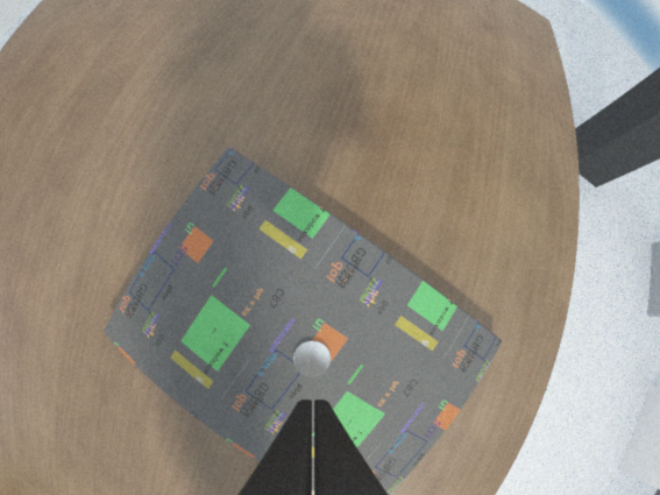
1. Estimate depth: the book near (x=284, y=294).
151mm
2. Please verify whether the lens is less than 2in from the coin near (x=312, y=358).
No
